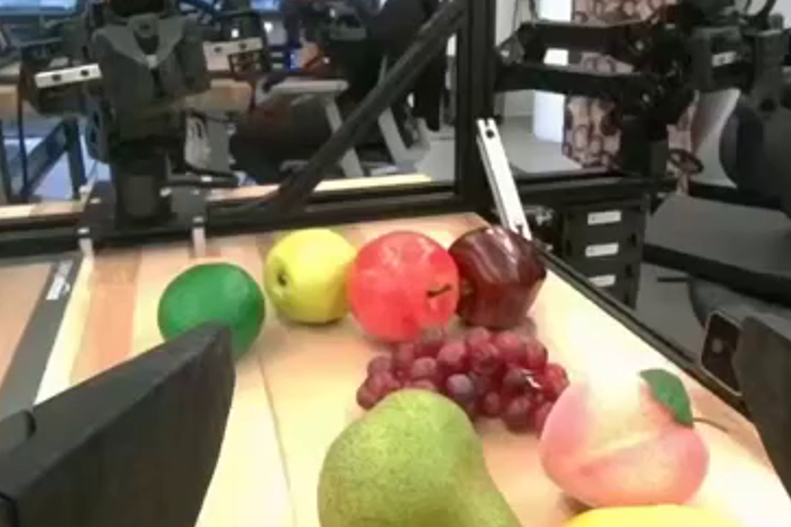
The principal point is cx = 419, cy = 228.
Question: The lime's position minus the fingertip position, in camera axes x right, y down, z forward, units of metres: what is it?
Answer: (-0.153, 0.026, 0.373)

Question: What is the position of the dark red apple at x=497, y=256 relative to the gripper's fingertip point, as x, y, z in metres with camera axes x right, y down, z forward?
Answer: (0.049, 0.003, 0.435)

